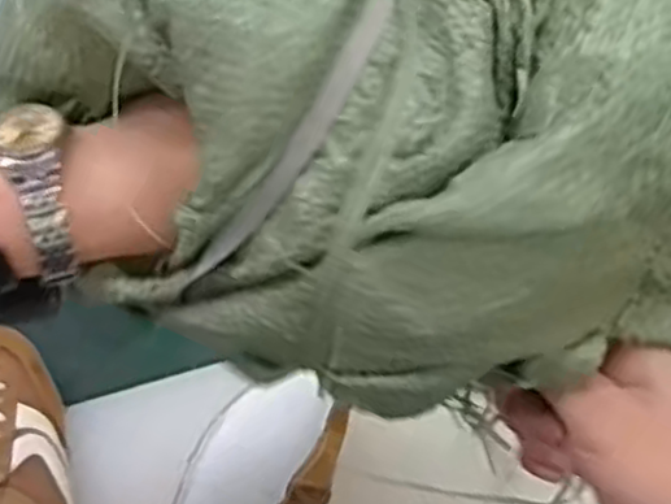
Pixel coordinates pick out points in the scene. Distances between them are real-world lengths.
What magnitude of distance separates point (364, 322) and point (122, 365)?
0.484m

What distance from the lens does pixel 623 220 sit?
30.6cm

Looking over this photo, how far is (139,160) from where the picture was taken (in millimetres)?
342

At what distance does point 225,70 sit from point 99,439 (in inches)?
17.79

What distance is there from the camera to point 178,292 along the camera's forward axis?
348 millimetres

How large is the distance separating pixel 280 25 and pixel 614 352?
0.165 meters

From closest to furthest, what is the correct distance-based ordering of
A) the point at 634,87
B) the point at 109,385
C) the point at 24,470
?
the point at 634,87
the point at 24,470
the point at 109,385

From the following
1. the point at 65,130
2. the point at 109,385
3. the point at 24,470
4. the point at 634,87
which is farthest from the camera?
the point at 109,385

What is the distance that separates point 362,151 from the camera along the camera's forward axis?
0.305m

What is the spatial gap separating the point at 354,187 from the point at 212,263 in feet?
0.191

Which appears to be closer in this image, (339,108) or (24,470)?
(339,108)

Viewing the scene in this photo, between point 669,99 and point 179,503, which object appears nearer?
point 669,99

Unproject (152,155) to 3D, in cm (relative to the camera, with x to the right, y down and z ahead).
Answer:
(-6.7, -3.5, 34.6)

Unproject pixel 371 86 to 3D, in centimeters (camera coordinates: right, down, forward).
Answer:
(1.0, -5.1, 30.7)

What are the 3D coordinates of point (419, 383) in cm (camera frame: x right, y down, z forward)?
(2.9, 4.6, 33.9)

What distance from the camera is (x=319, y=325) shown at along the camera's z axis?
1.084ft

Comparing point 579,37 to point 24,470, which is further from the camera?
point 24,470

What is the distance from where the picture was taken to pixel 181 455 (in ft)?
2.110

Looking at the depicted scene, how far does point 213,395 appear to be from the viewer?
68.1 cm

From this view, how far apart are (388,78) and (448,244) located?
0.056 metres

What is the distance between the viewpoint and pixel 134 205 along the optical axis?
0.340 meters

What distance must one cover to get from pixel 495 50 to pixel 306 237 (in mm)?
84

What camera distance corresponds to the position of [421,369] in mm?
332
